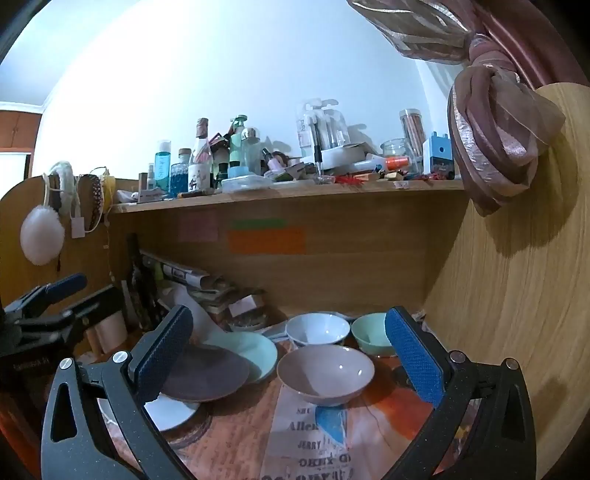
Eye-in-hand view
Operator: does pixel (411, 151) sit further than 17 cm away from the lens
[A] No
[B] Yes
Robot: [B] Yes
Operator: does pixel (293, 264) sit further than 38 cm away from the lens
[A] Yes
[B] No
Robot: [A] Yes
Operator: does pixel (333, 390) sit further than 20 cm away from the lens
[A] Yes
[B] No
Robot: [A] Yes
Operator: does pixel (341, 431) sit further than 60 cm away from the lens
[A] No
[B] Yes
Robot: [A] No
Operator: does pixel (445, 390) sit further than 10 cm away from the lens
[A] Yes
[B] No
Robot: [B] No
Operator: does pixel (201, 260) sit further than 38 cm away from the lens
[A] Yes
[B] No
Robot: [A] Yes
